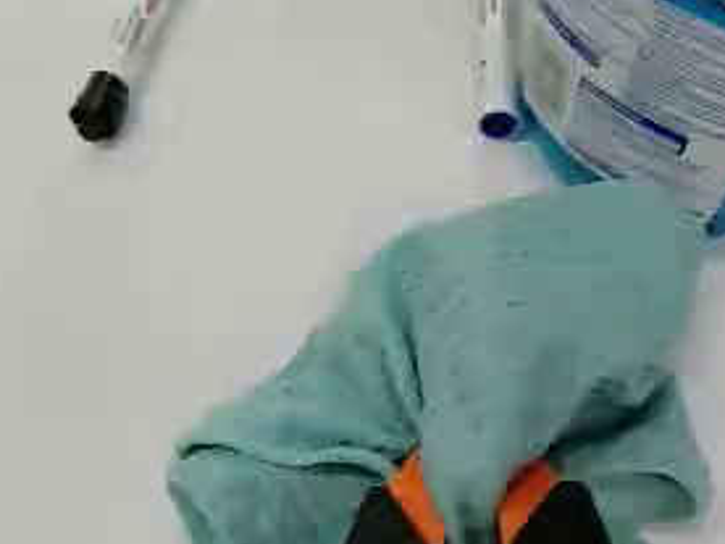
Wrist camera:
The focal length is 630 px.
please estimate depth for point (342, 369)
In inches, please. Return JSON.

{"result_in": 7.5}

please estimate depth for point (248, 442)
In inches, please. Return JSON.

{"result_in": 7.5}

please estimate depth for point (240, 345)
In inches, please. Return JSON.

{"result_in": 9.3}

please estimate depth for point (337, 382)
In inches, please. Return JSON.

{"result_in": 7.5}

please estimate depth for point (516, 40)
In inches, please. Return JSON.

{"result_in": 11.6}

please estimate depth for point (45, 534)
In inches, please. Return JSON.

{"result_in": 8.2}

